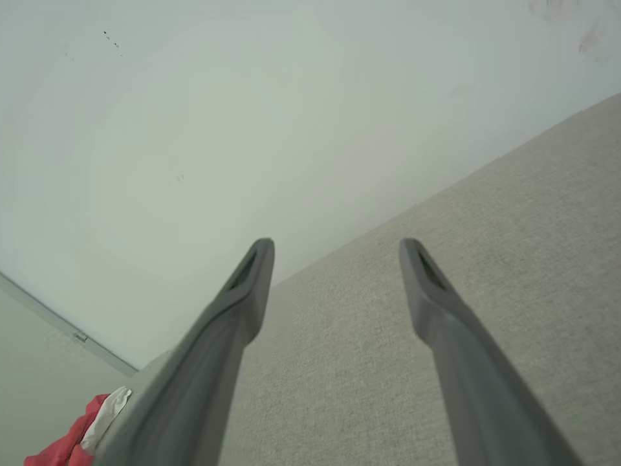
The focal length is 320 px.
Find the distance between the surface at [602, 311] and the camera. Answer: 18.7 centimeters.
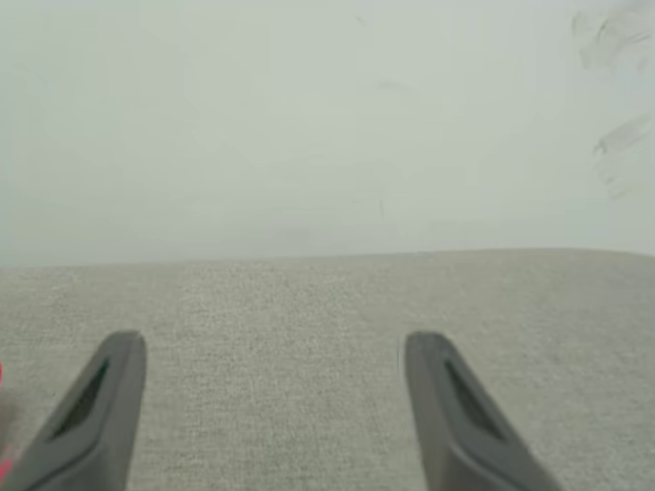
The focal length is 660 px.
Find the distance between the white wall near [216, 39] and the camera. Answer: 51.2 centimeters.
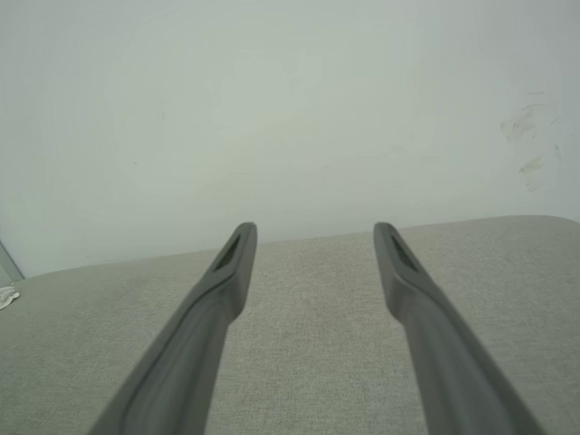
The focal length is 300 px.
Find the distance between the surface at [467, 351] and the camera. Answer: 6.0 centimeters.
